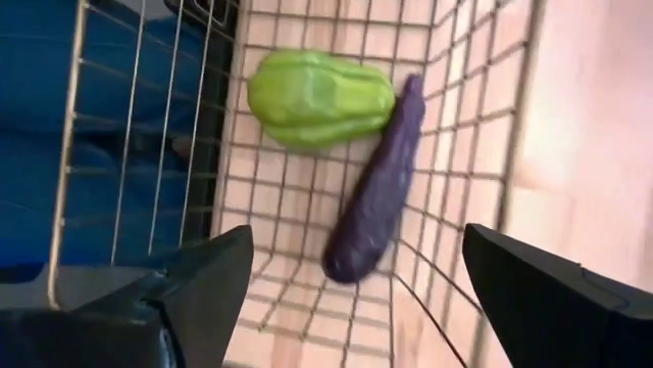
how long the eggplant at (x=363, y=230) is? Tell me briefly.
0.14 meters end to end.
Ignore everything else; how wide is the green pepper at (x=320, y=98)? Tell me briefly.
Something like 0.07 meters.
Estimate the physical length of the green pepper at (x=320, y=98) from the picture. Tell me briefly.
Probably 0.10 meters.
